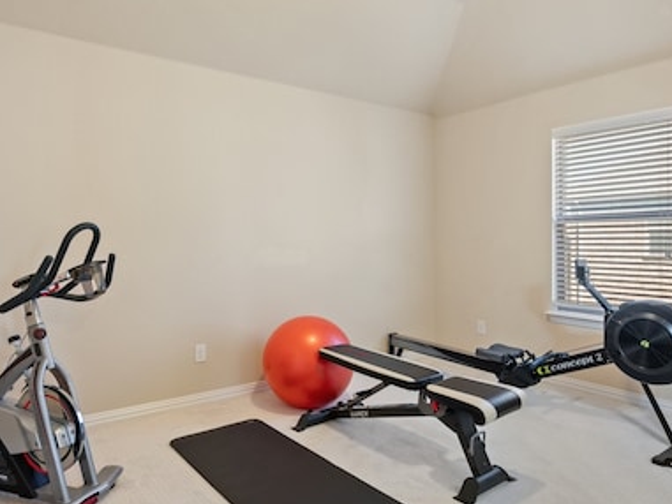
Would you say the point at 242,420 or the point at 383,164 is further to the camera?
the point at 383,164

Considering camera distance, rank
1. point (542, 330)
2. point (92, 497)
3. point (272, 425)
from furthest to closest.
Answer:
point (542, 330) → point (272, 425) → point (92, 497)

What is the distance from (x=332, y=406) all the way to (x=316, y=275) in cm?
118

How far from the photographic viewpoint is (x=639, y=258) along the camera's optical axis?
141 inches

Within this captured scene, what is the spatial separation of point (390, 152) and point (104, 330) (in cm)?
291

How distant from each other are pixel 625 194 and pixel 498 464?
7.29ft

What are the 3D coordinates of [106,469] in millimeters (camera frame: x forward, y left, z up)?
(2423, 1131, -1073)

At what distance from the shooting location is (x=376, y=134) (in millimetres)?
4598

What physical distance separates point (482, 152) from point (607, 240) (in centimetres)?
134

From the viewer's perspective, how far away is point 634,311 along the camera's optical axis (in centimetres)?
280

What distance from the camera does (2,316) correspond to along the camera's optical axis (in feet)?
9.42

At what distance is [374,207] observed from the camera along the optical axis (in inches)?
181

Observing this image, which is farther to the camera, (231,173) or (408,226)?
(408,226)

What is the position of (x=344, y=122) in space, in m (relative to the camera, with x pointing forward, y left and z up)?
(4.39, -0.07, 1.15)

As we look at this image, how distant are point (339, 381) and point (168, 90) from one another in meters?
2.32

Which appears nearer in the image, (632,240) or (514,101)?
(632,240)

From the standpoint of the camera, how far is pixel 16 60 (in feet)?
9.46

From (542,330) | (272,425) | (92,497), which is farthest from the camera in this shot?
(542,330)

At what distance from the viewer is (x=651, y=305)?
276cm

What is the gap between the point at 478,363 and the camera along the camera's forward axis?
3380 millimetres

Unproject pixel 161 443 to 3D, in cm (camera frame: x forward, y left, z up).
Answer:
(286, 102, -111)

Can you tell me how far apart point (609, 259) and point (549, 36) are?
5.62ft

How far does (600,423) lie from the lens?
3.19 metres
